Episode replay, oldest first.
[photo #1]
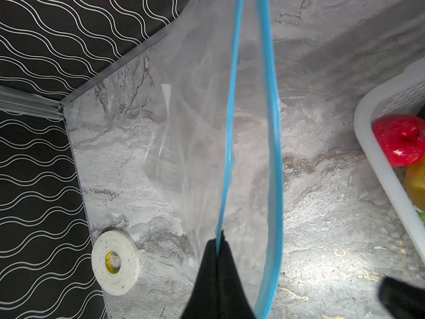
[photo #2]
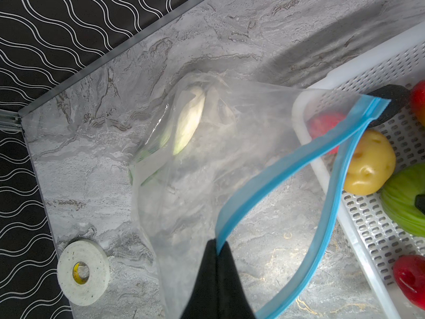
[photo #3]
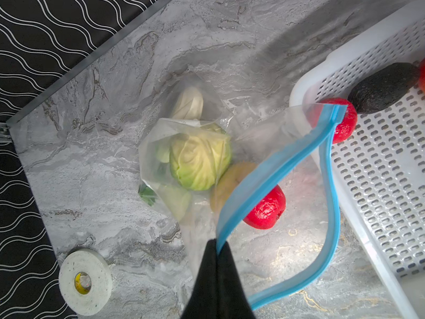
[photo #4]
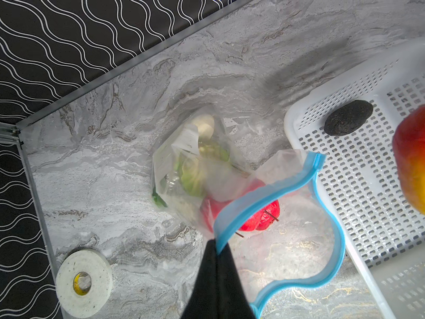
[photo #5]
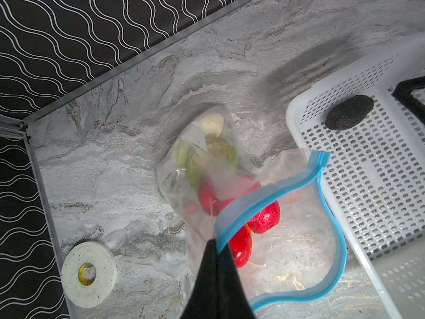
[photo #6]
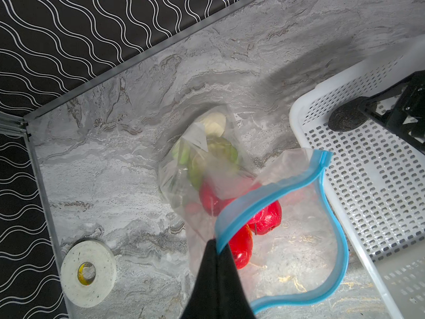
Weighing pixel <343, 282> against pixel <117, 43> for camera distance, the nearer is pixel <343, 282>.
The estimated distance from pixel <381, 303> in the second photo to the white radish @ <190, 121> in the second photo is 13.0 inches.
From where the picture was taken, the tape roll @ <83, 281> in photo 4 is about 15.8 inches away.
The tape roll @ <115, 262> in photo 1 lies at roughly 15.7 inches from the camera.
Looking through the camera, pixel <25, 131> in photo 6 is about 19.1 inches away.
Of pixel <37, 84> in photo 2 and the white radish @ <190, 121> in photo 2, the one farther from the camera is pixel <37, 84> in photo 2.
